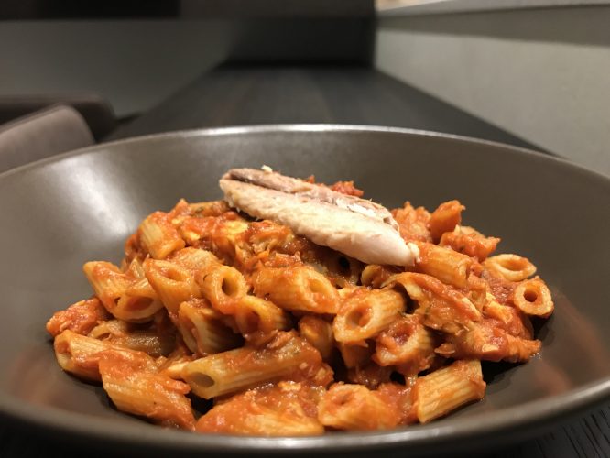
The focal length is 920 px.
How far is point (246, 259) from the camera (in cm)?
28.2
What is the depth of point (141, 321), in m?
0.287
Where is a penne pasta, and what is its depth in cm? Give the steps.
Location: (299, 311)
Opposite edges: (47, 322), (552, 304)
Size in pixels = sqrt((552 - 47)^2 + (322 - 304)^2) = 505 px
Actual size ≈ 14.7 cm
Distance = focal length * actual size / size in pixels = 920 * 14.7 / 505 = 26.8 cm
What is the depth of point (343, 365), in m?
0.266
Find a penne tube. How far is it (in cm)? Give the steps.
Location: (250, 365)
Opposite edges: (188, 382), (316, 351)
Size in pixels = sqrt((316 - 188)^2 + (382 - 351)^2) = 132 px
Actual size ≈ 3.7 cm
Distance = focal length * actual size / size in pixels = 920 * 3.7 / 132 = 25.8 cm
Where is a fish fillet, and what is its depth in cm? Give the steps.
Location: (321, 214)
Opposite edges: (222, 178), (418, 253)
Size in pixels = sqrt((418 - 222)^2 + (253 - 178)^2) = 210 px
Actual size ≈ 6.7 cm
Distance = focal length * actual size / size in pixels = 920 * 6.7 / 210 = 29.4 cm
